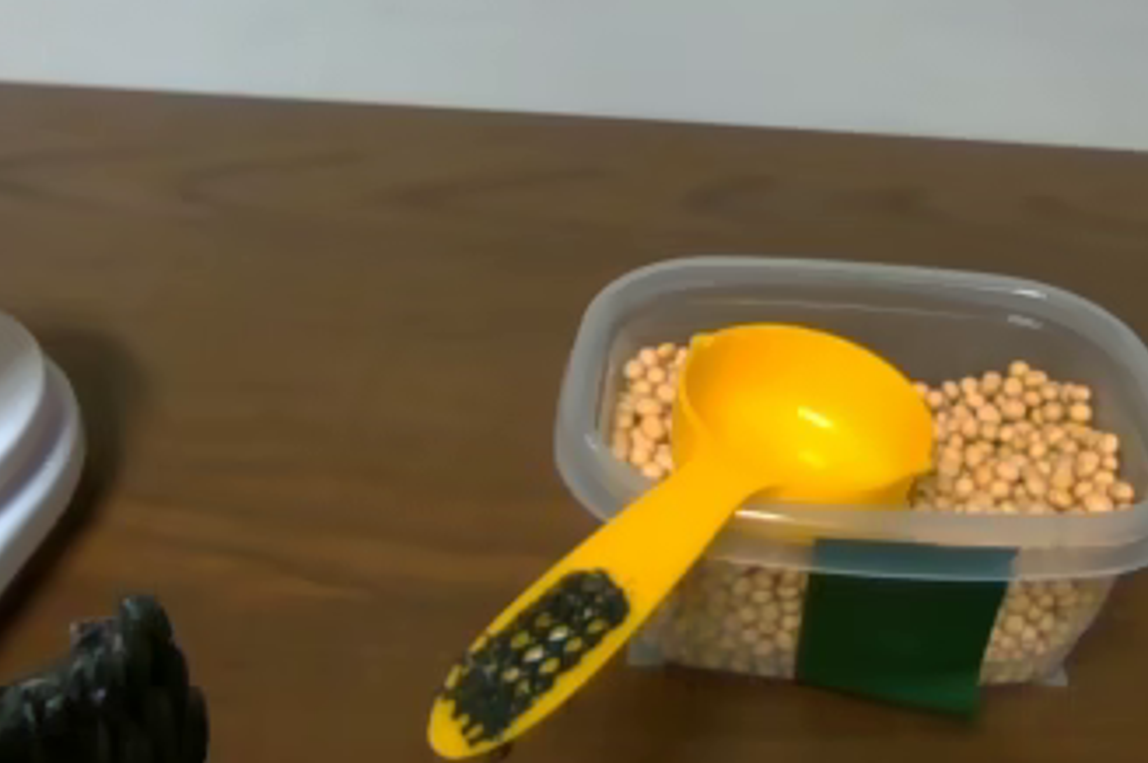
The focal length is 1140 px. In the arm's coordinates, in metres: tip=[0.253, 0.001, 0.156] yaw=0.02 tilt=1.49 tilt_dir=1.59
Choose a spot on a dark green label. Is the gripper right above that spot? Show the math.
Dark green label: at (901, 631)
Where the gripper would land: below the picture
Offset right in the picture ≈ 0.048 m
Offset up in the picture ≈ 0.137 m
Picture right, in the arm's axes = (cos(yaw), sin(yaw)) = (cos(0.02), sin(0.02)) = (1.000, 0.020)
Picture up, in the arm's axes = (-sin(yaw), cos(yaw)) = (-0.020, 1.000)
Move = offset right * picture right + offset up * picture up = 0.048 * (1.000, 0.020) + 0.137 * (-0.020, 1.000) = (0.045, 0.138) m
Goal = tip + move = (0.253, 0.001) + (0.045, 0.138) = (0.298, 0.139) m
Length of the move = sqrt(0.045^2 + 0.138^2) = 0.145 m
Lined up (within 0.02 m)? 0.145 >= 0.02, so no
